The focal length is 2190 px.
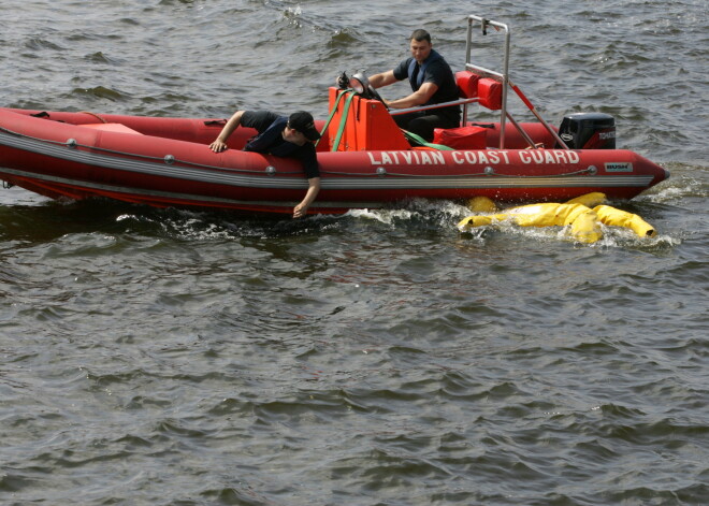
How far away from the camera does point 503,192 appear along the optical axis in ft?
58.5

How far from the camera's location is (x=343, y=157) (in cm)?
1702

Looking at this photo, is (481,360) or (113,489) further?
(481,360)

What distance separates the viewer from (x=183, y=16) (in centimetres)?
3247

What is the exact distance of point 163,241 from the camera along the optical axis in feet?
51.8

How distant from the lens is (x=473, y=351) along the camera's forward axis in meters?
12.8

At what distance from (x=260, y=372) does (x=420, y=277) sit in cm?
331

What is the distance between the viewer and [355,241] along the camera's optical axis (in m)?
16.4

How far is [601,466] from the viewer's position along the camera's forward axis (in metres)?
10.6

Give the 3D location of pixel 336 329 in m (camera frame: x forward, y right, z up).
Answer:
(13.18, -0.11, -0.46)

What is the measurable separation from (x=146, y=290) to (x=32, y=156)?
214cm

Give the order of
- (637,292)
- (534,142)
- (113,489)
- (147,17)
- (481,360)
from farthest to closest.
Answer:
(147,17), (534,142), (637,292), (481,360), (113,489)

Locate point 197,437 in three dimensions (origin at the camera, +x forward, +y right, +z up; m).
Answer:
(10.56, -0.76, -0.89)

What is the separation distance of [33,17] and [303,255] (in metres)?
16.0

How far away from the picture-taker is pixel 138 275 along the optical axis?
14.6 meters

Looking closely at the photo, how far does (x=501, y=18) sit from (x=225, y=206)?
53.1 feet

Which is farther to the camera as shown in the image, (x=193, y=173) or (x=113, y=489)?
(x=193, y=173)

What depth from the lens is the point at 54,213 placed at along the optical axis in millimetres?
16859

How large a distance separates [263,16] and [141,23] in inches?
70.9

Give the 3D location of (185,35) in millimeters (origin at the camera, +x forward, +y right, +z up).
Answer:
(30703, -2368, 3037)

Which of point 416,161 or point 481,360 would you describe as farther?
point 416,161

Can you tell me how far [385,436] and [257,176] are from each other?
5881 mm

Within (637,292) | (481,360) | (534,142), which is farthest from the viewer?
(534,142)
